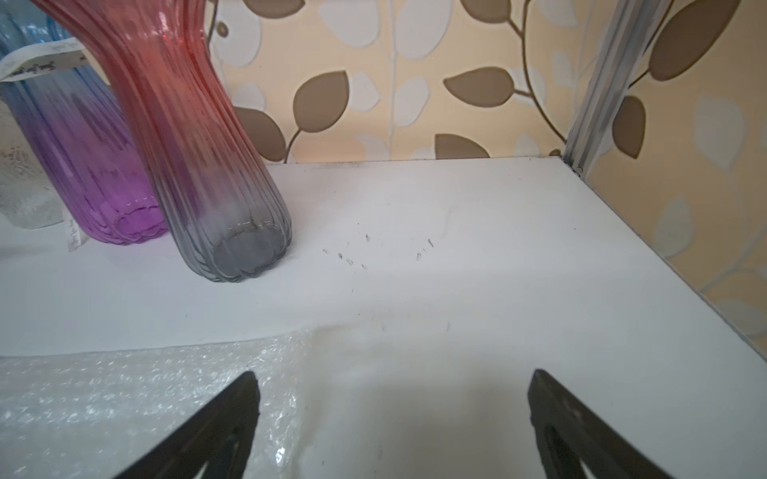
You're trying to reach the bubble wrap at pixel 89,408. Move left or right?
left

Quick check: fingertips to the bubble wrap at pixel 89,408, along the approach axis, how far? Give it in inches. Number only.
1.9

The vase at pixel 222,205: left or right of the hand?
left

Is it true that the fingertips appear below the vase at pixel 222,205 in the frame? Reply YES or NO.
YES

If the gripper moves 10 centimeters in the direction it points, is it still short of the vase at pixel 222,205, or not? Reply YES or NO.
YES

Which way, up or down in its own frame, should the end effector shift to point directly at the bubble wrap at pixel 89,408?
down

